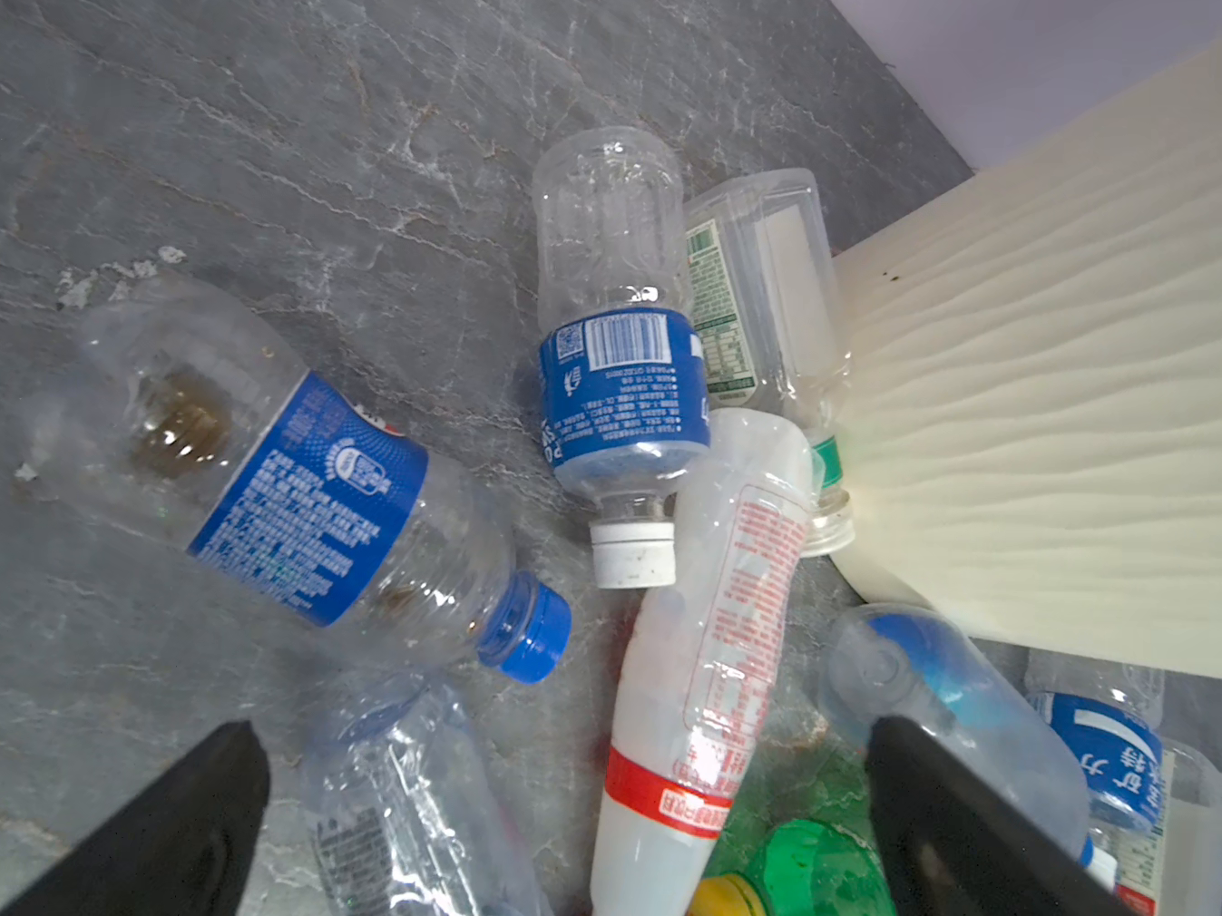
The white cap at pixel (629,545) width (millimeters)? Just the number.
29
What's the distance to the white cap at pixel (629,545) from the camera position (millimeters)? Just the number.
218
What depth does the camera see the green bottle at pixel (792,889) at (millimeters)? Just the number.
238
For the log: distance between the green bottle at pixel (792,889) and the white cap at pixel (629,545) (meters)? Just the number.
0.146
